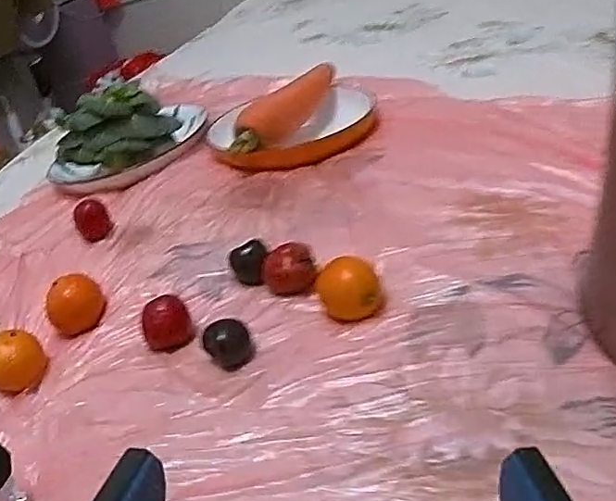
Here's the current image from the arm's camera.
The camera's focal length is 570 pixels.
<question>Is the spot at pixel (572, 385) further away from the camera than the spot at pixel (352, 235)?</question>
<answer>nope</answer>
<question>Is it the case that the spot at pixel (178, 99) is closer to the camera than the spot at pixel (562, 206)?</question>
<answer>nope</answer>
<question>The spot at pixel (48, 225) nearer to the lens than the spot at pixel (147, 369)?</question>
<answer>nope</answer>
<question>Give the depth of the spot at pixel (33, 95) relative to the camera. In centimeters, please. Leave out the unit.</question>
<answer>192.4</answer>
